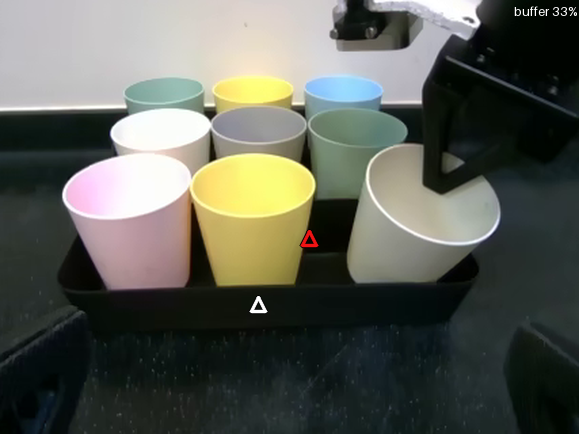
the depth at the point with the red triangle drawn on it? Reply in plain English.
The z-distance from the camera to the point with the red triangle drawn on it is 336 millimetres.
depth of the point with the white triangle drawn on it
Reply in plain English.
The z-distance from the camera to the point with the white triangle drawn on it is 262 millimetres.
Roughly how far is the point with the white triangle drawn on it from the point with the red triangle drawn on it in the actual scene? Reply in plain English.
The direct distance between the point with the white triangle drawn on it and the point with the red triangle drawn on it works out to 89 millimetres.
